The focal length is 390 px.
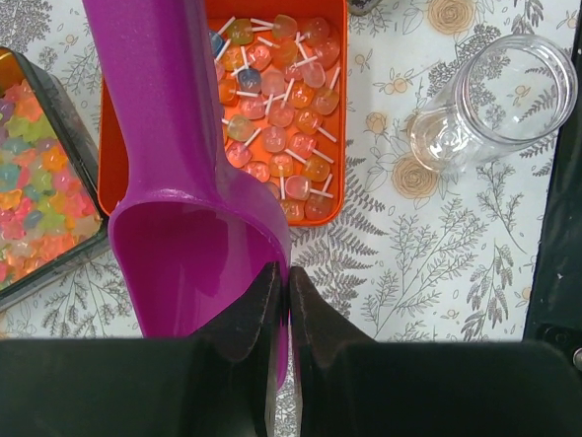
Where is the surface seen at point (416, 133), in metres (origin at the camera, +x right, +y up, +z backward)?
(0.107, 0.072, -0.332)

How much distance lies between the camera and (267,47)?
33.6 centimetres

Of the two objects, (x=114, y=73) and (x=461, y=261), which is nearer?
(x=114, y=73)

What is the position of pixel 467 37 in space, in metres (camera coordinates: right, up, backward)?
(0.153, 0.157, -0.337)

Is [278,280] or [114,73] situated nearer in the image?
[114,73]

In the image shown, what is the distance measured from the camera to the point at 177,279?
155mm

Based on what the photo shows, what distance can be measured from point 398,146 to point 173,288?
0.808 feet

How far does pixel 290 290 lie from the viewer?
0.118 meters

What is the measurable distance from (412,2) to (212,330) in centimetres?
35.6

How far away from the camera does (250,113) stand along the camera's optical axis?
335mm

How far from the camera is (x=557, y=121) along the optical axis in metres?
0.213

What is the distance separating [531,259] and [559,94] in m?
0.162

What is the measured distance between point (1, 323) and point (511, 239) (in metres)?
0.458

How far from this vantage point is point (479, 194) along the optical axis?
1.087 feet

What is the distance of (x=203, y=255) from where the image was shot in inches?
6.28

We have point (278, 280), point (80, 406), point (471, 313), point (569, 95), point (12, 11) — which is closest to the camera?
point (80, 406)

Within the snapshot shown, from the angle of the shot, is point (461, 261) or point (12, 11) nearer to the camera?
point (461, 261)

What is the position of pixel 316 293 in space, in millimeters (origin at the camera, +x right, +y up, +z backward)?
(7, -21, -110)

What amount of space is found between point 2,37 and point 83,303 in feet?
0.836

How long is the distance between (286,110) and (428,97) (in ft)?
0.406

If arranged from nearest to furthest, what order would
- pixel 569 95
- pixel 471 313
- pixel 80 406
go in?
pixel 80 406
pixel 569 95
pixel 471 313

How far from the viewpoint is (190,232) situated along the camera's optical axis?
0.153 meters

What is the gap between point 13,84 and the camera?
0.336m
